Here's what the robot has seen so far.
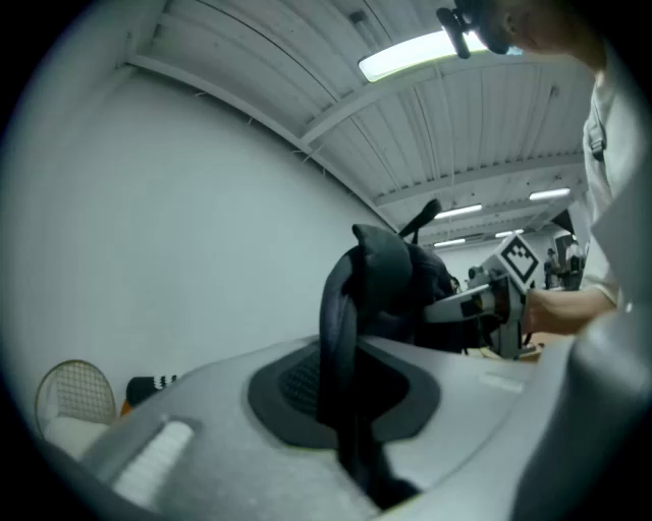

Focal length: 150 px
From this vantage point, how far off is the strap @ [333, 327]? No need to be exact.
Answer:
~0.1 metres
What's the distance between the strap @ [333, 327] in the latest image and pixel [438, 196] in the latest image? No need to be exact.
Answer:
~4.0 metres
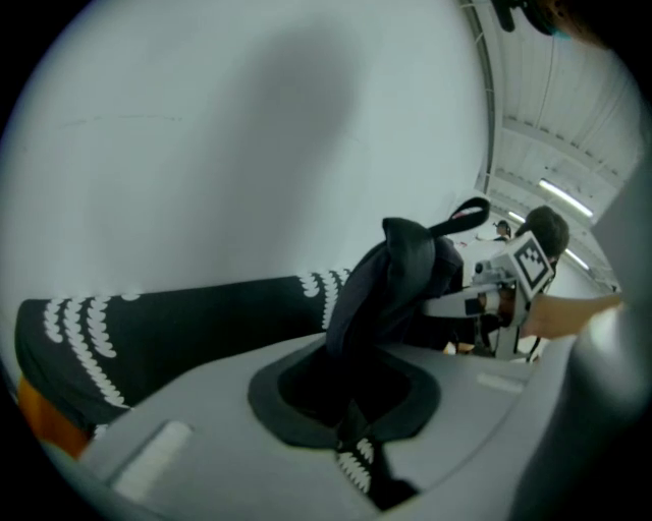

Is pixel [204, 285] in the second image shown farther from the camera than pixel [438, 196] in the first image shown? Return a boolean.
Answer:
false
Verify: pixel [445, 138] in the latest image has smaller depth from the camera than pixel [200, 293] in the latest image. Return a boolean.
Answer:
false
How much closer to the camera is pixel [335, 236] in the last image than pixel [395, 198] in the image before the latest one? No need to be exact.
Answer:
2.7 metres
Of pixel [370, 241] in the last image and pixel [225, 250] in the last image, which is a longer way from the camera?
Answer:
pixel [370, 241] in the last image
